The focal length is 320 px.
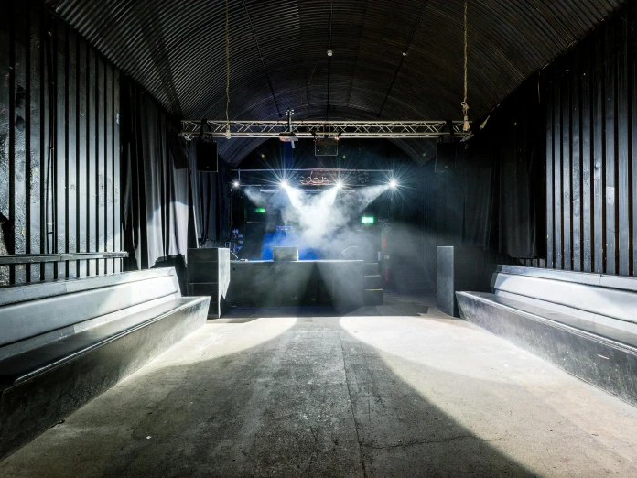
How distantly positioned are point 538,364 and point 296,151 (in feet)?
37.9

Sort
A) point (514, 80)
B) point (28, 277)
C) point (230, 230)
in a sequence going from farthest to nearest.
point (230, 230)
point (514, 80)
point (28, 277)

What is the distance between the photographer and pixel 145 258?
5.59 meters

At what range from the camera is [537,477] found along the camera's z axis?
6.16 feet

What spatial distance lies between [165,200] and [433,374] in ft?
18.5

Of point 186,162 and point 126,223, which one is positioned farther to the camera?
point 186,162

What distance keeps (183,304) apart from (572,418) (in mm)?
4693

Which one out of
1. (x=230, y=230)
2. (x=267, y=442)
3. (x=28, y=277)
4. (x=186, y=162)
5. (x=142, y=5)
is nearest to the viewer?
(x=267, y=442)

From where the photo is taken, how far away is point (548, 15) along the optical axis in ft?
15.2

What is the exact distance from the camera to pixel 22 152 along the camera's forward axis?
3442 millimetres

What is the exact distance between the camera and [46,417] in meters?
2.34

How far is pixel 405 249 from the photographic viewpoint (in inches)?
534

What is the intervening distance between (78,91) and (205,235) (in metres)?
5.16

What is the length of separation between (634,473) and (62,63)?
651 cm

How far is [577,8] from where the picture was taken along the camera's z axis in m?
4.26

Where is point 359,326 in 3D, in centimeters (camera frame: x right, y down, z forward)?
(70, 149, 549)

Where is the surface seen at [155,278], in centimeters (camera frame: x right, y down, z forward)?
(-258, 63, 511)

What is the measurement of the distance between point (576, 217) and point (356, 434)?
14.5 ft

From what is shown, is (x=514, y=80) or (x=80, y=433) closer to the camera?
(x=80, y=433)

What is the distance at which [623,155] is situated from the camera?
3797mm

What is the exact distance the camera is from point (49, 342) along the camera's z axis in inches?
113

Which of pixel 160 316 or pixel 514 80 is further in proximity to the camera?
pixel 514 80

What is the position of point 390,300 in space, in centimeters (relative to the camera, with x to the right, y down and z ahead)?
(190, 163, 849)
